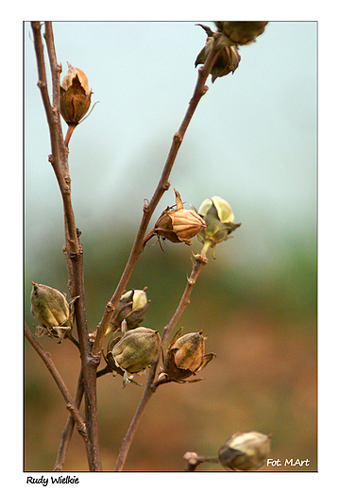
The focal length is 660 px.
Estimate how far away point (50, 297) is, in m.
0.28
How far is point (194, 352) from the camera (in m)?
0.28
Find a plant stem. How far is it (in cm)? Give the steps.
Position in the image: (69, 233)
Edges: (39, 22), (99, 467)
Size in the image = √((99 − 39)² + (467 − 22)²) = 449 px
True size ≈ 19.0 cm
Distance = focal length × true size ÷ size in the image = 660 × 19.0 ÷ 449 = 27.9 cm
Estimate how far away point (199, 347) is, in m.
0.29
